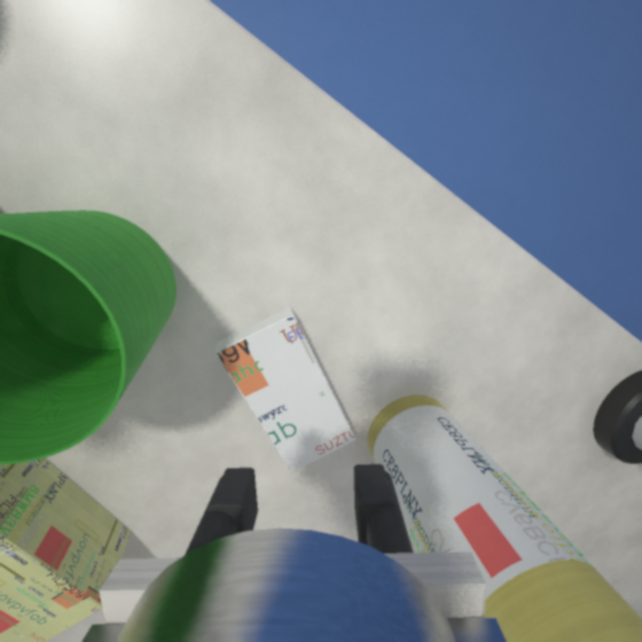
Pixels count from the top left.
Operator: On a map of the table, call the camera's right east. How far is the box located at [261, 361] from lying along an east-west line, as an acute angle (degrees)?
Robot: about 66 deg
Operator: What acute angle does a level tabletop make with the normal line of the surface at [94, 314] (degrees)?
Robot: about 90 deg
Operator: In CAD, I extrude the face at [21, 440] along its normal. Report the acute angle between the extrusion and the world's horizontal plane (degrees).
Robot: about 0 deg
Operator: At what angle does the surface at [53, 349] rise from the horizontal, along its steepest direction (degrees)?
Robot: about 89 deg
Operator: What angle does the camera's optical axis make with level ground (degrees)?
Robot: about 68 deg
